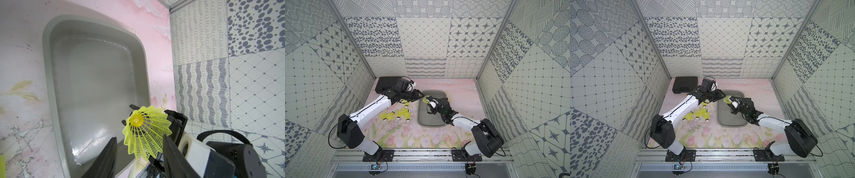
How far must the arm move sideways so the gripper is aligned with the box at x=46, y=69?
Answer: 151 millimetres to the left
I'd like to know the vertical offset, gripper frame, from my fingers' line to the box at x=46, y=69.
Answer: 39 millimetres up
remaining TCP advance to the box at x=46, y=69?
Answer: Approximately 92 millimetres
